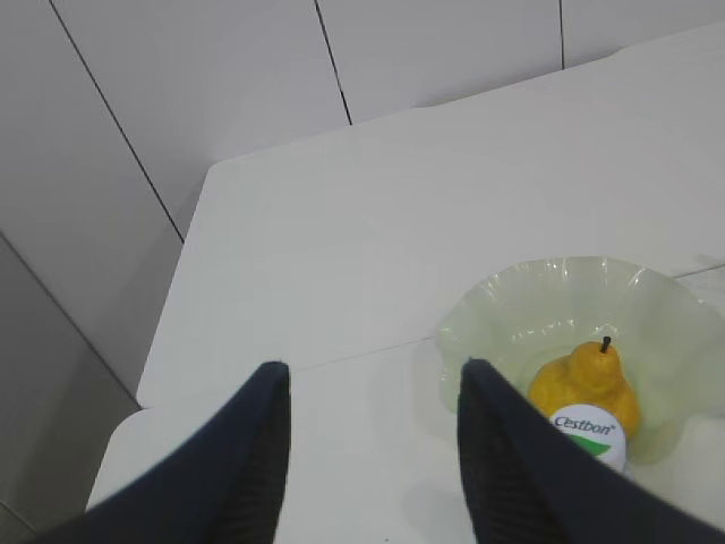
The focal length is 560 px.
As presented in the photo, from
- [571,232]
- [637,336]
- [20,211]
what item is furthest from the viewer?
[20,211]

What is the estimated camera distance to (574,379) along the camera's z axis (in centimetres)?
38.9

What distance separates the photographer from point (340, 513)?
42.9 cm

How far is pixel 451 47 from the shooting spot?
986 mm

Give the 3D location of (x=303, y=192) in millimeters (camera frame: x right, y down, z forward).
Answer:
(-95, -98, 876)

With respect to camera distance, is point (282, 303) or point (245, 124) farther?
point (245, 124)

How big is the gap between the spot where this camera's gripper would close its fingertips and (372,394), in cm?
40.5

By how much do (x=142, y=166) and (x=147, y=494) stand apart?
107.7 centimetres

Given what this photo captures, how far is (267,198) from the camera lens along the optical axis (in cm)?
88.8

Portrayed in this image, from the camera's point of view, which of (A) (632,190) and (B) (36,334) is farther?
(B) (36,334)

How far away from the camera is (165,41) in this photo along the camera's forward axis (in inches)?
36.62

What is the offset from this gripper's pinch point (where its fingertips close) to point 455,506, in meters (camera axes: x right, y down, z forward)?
(0.066, 0.153, 0.290)

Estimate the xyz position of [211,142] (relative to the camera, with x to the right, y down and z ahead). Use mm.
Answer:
(-282, -208, 1038)

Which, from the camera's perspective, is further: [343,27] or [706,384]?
[343,27]

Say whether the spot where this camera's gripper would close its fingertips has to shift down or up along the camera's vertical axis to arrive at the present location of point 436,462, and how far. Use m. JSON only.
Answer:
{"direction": "down", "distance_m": 0.133}

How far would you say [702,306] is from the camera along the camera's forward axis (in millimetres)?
431

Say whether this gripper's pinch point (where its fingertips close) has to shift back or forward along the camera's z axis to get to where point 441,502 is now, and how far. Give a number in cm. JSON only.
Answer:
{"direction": "forward", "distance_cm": 29.5}

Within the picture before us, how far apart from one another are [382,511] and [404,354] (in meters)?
0.158

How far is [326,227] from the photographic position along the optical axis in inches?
30.50

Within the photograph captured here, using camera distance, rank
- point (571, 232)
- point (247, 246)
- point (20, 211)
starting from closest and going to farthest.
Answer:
point (571, 232) < point (247, 246) < point (20, 211)

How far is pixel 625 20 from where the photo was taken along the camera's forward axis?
98.6 cm

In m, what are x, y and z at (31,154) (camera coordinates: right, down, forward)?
(-0.603, -0.181, 1.021)

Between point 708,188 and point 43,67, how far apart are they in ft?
3.274

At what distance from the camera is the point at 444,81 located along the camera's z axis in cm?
102.0

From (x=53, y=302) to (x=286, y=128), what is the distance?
64.7cm

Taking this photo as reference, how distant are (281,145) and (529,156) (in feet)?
1.545

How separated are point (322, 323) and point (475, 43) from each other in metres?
0.631
